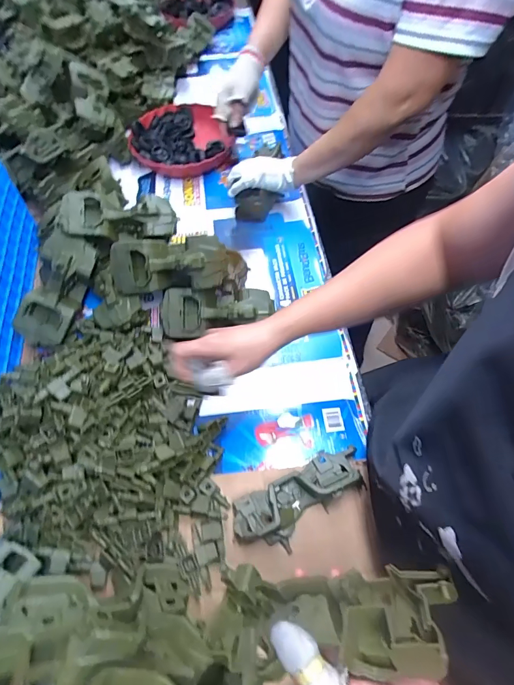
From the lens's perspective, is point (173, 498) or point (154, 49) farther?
point (154, 49)

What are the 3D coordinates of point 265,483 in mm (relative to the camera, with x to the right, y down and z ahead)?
(11, 193, 520)

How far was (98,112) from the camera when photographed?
81.2 centimetres

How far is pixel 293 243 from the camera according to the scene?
729 mm

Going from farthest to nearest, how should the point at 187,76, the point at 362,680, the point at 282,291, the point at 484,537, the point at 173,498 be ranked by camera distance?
the point at 187,76 → the point at 282,291 → the point at 173,498 → the point at 362,680 → the point at 484,537

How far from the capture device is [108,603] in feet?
1.24

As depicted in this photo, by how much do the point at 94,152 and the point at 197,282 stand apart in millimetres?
482

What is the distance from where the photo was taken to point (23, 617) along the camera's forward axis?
34.8 cm

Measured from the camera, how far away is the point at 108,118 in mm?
833

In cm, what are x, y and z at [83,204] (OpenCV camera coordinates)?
(-27.7, -22.0, 60.4)

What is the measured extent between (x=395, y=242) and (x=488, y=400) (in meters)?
0.23

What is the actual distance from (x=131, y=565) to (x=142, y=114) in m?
0.97

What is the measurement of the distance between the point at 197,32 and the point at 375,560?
1308 mm

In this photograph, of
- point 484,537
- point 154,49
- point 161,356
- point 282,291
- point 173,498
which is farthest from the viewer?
point 154,49

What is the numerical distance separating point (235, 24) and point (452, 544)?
143.4 cm

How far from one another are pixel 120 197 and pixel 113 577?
2.077 ft

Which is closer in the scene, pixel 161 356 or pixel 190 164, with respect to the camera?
pixel 161 356

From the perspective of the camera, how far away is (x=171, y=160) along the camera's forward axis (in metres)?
0.83

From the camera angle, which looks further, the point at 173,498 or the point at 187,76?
the point at 187,76

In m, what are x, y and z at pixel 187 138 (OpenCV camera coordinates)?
(-0.167, -0.489, 0.907)

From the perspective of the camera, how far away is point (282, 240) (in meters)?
0.72

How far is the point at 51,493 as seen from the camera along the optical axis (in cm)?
46.4

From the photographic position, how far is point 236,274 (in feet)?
2.09
